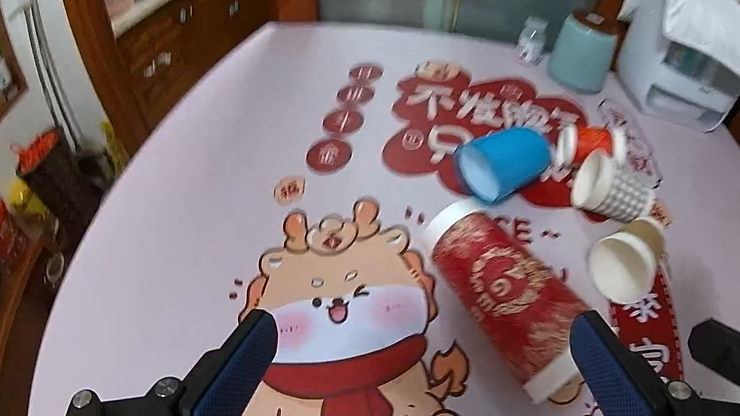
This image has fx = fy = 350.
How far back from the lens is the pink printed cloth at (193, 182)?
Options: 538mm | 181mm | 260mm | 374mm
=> 374mm
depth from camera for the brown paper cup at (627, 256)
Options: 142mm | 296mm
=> 296mm
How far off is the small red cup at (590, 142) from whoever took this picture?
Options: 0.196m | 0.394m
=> 0.394m
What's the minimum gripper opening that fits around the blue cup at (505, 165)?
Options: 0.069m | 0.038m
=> 0.069m
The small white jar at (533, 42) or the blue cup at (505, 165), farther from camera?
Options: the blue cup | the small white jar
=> the small white jar
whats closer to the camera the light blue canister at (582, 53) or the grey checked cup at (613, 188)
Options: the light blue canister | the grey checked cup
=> the grey checked cup
